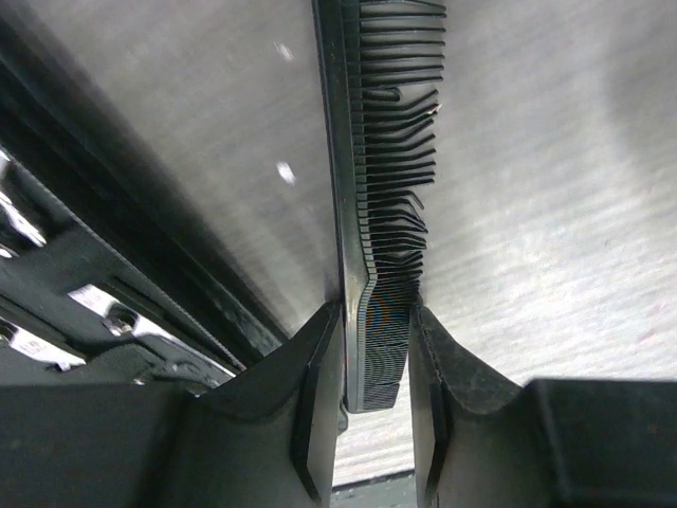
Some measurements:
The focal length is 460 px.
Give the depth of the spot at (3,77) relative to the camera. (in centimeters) 8.9 centimeters
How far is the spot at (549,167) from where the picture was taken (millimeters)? 108 millimeters
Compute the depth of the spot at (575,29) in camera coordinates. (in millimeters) 86 millimeters
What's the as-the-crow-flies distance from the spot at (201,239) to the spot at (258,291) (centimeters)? 2.6 centimeters
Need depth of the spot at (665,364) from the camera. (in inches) 6.7 inches
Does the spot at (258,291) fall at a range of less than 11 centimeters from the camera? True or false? false
